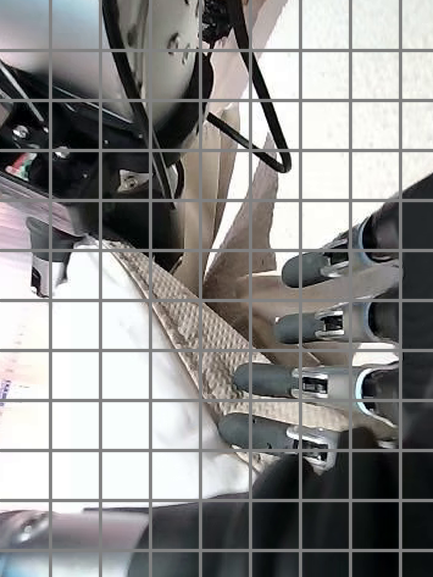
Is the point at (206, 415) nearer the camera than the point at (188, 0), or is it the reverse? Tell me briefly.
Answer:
That's the point at (188, 0).
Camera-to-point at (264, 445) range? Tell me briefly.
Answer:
Estimated at 138 mm.
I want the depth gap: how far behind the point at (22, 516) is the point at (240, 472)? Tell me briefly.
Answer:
64 mm behind.
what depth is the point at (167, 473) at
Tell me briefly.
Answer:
Depth: 159 mm.
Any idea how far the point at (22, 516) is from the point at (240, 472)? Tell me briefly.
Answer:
That's roughly 88 mm.
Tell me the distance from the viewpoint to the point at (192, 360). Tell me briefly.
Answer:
Somewhere near 168 mm.
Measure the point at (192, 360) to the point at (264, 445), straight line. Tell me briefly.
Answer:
Estimated: 49 mm.
